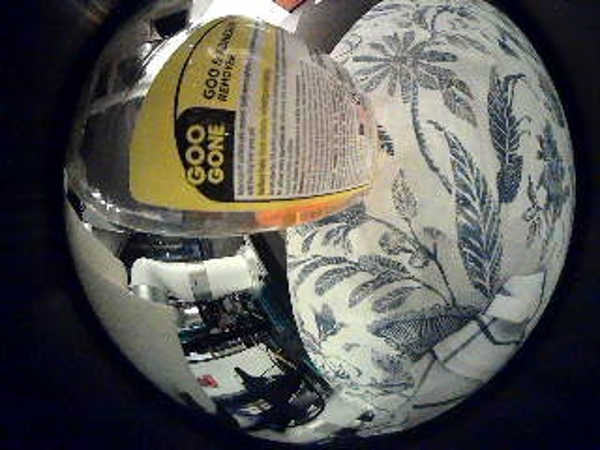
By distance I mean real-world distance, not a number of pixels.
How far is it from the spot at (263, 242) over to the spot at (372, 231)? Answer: Roughly 349 millimetres
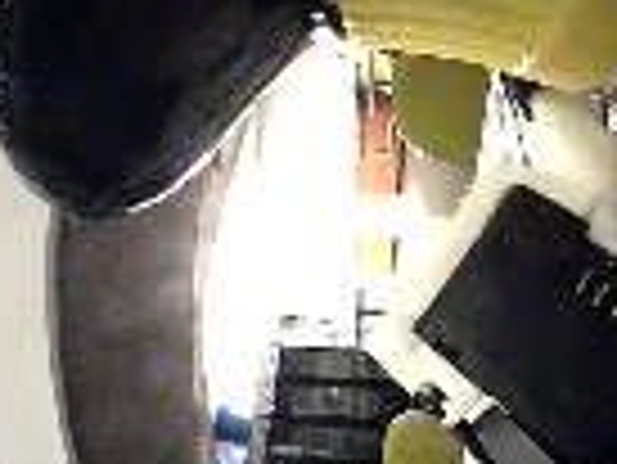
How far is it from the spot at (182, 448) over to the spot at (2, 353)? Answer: Roughly 1749 millimetres
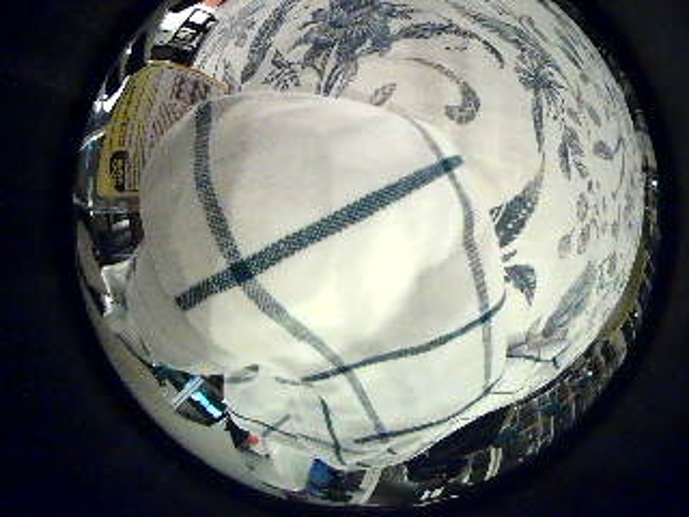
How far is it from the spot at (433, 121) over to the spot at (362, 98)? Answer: Roughly 35 millimetres
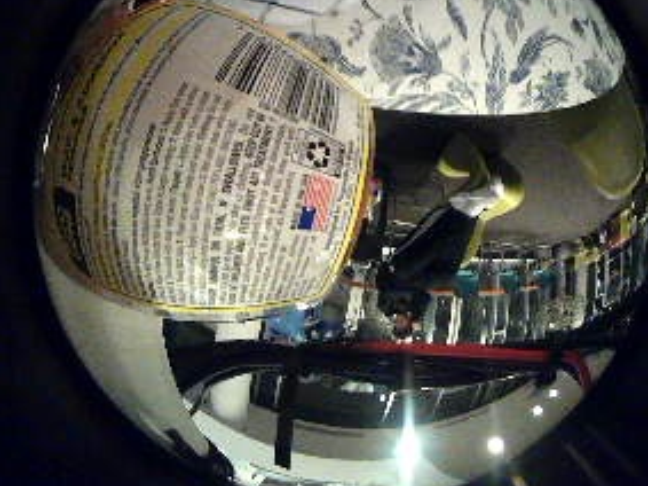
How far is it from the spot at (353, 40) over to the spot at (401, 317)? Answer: Roughly 1939 millimetres
